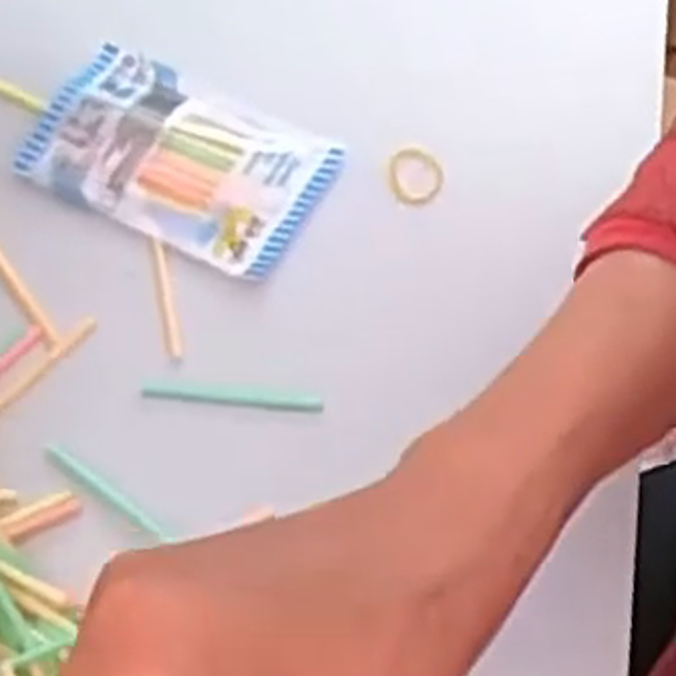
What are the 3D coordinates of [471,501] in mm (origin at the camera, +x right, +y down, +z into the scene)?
(29, 35, 281)

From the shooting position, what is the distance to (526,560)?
0.911 ft

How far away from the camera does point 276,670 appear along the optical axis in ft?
0.840

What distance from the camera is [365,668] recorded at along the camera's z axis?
261 millimetres

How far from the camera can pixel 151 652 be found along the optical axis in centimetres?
25.5

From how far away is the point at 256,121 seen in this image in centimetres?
49.1

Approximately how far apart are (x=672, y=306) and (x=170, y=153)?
0.750 feet

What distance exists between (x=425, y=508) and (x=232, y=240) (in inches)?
8.09

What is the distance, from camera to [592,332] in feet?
1.024

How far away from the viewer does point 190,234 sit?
467mm

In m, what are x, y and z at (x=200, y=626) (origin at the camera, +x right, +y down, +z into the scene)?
(-0.027, 0.057, 0.256)

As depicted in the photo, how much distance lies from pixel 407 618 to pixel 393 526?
0.021 metres

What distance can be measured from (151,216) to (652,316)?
21.8cm

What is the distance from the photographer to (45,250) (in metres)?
0.470

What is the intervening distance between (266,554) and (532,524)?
0.190ft

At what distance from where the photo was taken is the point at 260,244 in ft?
1.518

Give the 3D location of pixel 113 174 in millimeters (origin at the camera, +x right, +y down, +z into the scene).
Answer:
(-82, -59, 483)
